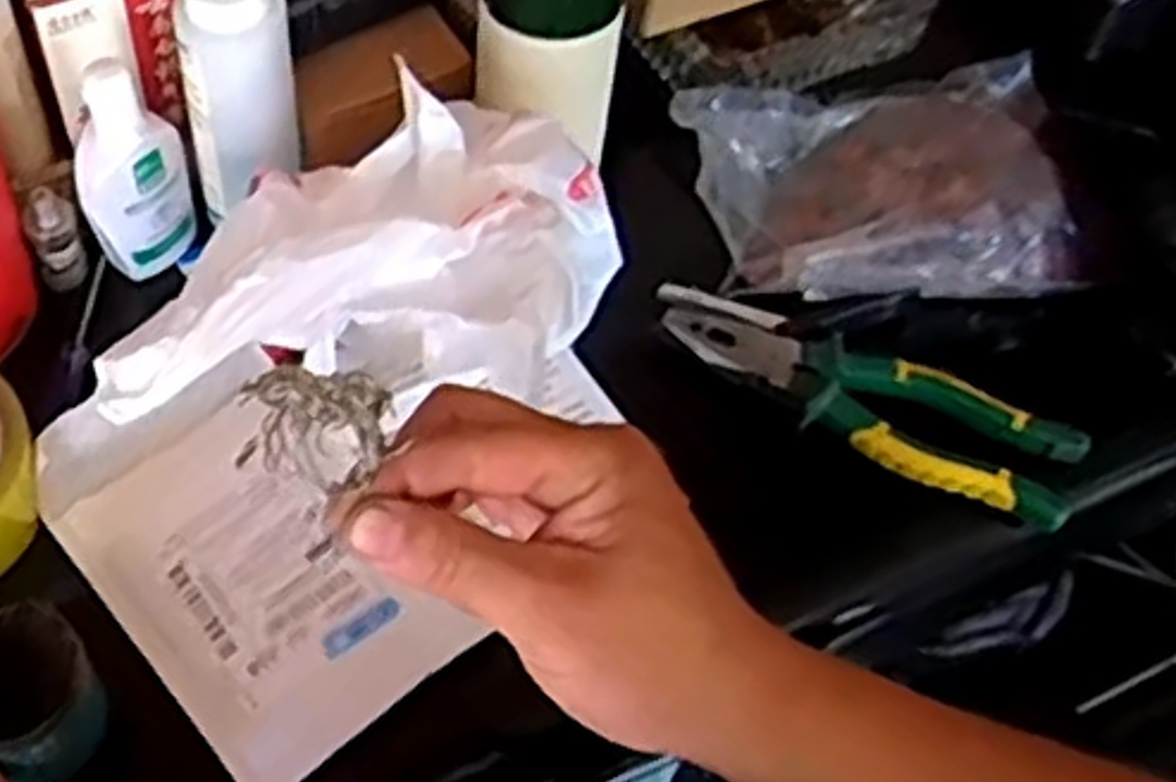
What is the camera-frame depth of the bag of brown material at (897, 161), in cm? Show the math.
Edge pixels: (704, 206), (1056, 169)
True size across the line of sight ≈ 17.8 cm
Apparent size = sqrt((1056 - 704)^2 + (206 - 169)^2) = 354 px
Focal length ≈ 1350 px
Distance = focal length * true size / apparent size = 1350 * 17.8 / 354 = 67.9 cm
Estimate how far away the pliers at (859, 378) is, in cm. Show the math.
Edge pixels: (656, 296), (1079, 463)
True size across the line of sight ≈ 21.2 cm
Apparent size = sqrt((1079 - 656)^2 + (463 - 296)^2) = 455 px
Distance = focal length * true size / apparent size = 1350 * 21.2 / 455 = 62.9 cm
